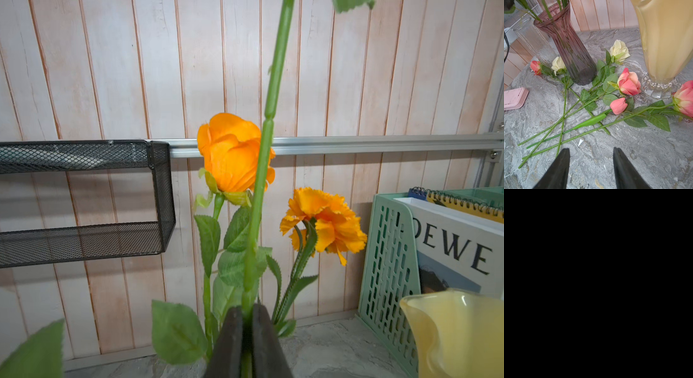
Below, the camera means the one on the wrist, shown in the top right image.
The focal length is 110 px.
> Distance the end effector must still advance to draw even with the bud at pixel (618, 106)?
Close to 16.7 cm.
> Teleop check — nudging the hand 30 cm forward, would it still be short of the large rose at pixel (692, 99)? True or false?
False
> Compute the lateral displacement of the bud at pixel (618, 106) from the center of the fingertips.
Around 6.6 cm to the right.
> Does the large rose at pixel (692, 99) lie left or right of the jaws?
right
